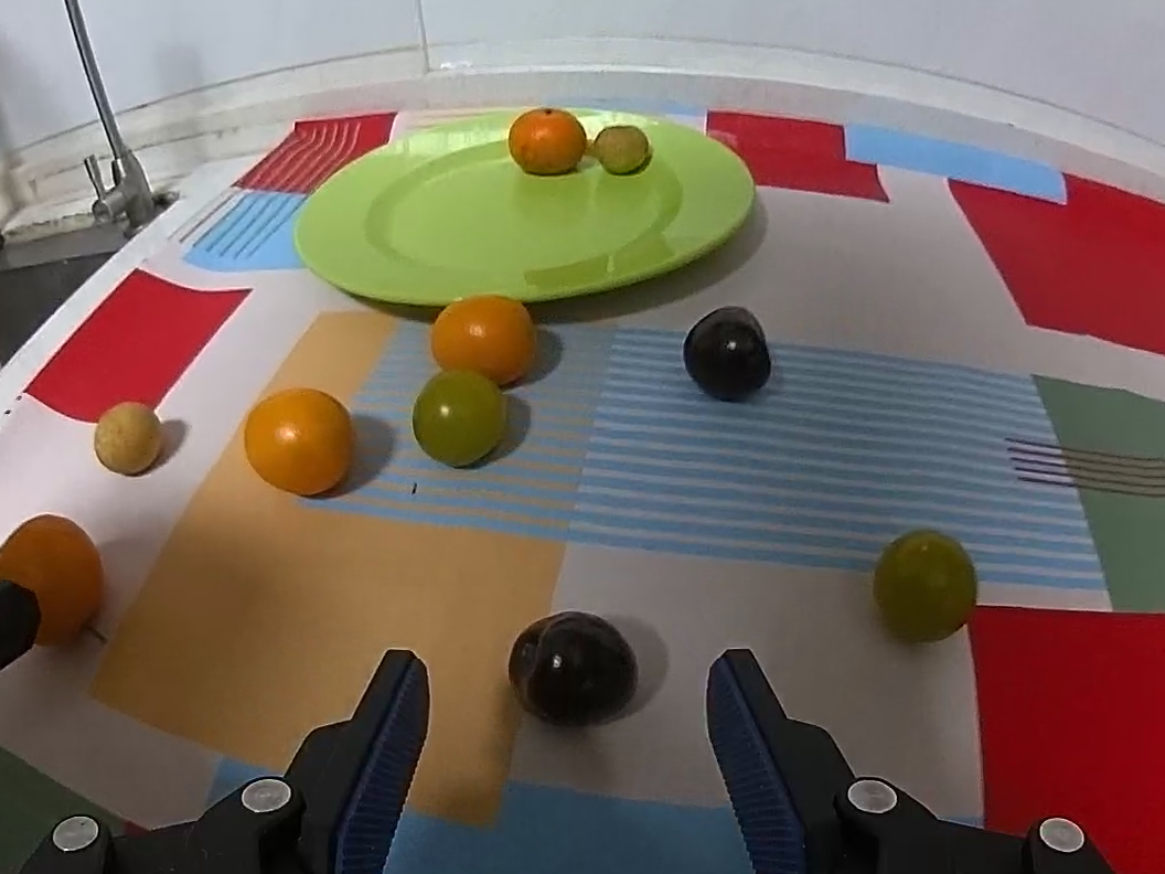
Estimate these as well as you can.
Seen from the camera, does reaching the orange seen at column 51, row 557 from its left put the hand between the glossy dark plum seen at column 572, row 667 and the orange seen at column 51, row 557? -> no
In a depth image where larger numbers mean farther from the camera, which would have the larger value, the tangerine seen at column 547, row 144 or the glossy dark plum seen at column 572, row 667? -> the tangerine
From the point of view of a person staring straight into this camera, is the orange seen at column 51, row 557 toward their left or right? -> right
